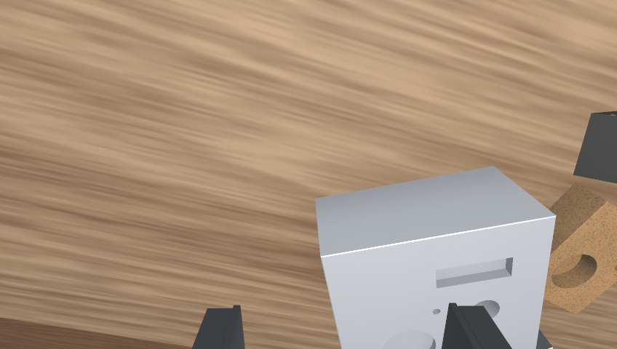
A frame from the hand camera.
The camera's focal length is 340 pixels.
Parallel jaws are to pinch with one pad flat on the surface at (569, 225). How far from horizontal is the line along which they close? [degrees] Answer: 0°.
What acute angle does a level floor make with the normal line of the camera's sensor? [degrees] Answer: 64°.
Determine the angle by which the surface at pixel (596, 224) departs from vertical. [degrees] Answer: 90°.
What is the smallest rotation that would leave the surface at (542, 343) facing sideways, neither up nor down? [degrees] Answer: 0°.
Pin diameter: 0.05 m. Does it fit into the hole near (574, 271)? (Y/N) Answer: N.
